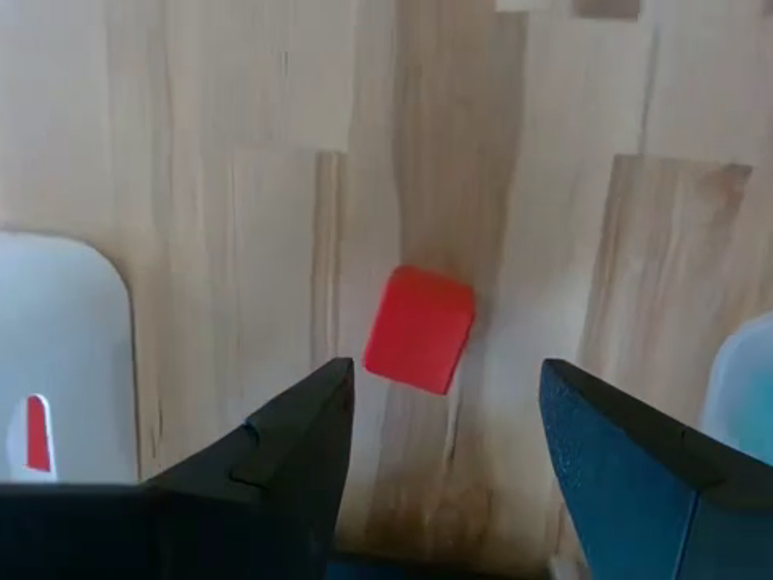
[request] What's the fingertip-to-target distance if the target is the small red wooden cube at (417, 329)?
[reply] 6 cm
